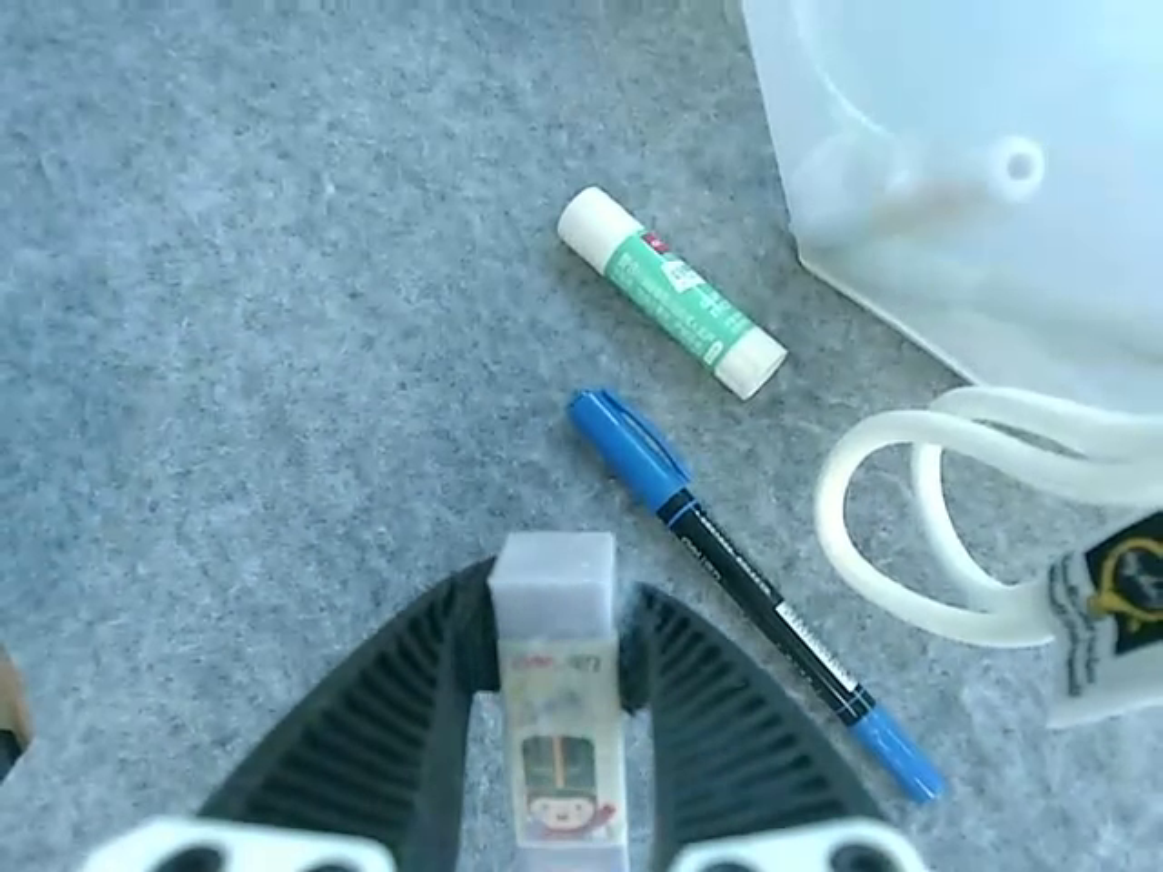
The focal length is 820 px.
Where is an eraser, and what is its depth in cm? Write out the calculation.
Location: (555, 718)
Endpoints: (504, 705), (619, 699)
Apparent size = sqrt((619 - 504)**2 + (705 - 699)**2) = 115 px
True size ~ 1.7 cm
Distance from the camera = focal length * true size / apparent size = 820 * 1.7 / 115 = 12.1 cm
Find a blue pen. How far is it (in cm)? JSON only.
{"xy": [729, 562], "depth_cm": 22.1}
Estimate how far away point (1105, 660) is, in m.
0.113
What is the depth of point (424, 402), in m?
0.237
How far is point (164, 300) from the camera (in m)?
0.239
